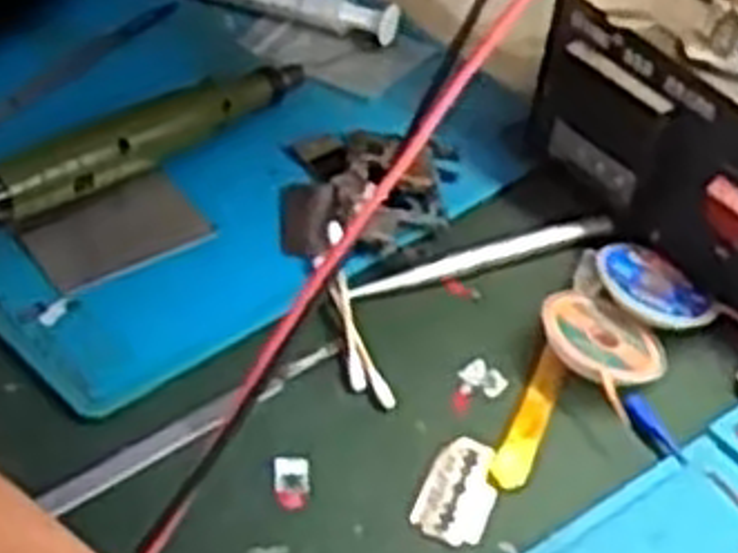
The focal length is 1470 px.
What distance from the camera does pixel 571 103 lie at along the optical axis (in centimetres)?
56.0

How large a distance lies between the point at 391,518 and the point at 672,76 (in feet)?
0.605

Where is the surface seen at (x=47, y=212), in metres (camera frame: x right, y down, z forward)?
(-0.117, -0.023, 0.527)

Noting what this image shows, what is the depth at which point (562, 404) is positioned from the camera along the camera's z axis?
50.7 centimetres

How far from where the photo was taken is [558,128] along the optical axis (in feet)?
1.846

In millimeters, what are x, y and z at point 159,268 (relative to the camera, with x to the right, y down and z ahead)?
(-77, -3, 536)

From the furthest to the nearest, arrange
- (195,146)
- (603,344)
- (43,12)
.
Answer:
(43,12)
(195,146)
(603,344)

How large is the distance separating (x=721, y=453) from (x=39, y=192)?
253 millimetres

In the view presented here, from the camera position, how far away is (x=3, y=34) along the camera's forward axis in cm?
62.0

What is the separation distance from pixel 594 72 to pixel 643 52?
0.079ft

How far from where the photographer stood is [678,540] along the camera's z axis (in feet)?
1.525

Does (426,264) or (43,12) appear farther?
(43,12)

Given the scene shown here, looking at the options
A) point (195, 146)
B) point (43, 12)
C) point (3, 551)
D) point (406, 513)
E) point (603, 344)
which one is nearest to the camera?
point (3, 551)

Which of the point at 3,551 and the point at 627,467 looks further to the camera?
the point at 627,467

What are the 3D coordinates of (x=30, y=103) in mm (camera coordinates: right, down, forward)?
(-139, -71, 593)

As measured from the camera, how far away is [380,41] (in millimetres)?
640

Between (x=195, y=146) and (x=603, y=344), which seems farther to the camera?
(x=195, y=146)

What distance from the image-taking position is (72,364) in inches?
19.44

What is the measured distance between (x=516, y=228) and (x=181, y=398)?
154 mm

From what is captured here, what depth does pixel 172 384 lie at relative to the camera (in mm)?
490

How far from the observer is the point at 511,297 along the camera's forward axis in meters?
0.539

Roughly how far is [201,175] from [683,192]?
181 millimetres

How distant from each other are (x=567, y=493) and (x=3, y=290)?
8.18 inches
